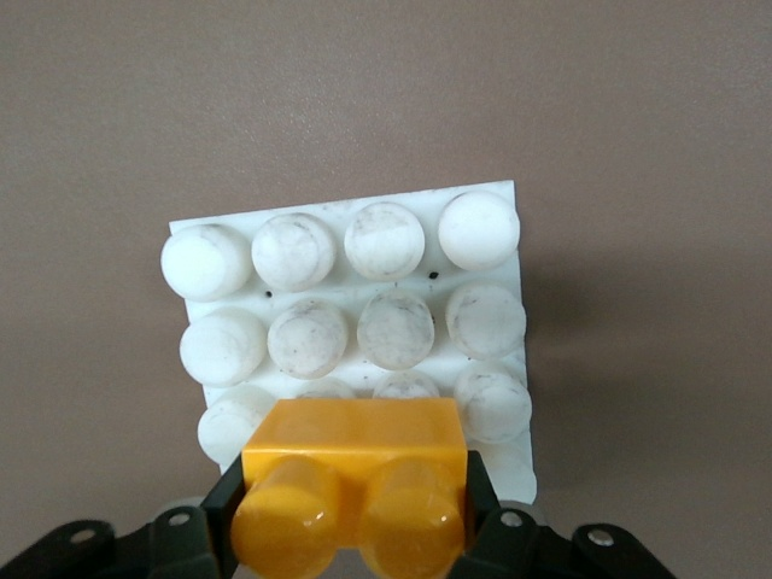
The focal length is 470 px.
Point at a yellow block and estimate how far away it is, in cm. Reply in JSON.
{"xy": [366, 475], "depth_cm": 12.5}
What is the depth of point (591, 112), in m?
0.167
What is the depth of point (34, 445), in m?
0.198
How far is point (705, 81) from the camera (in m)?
0.164
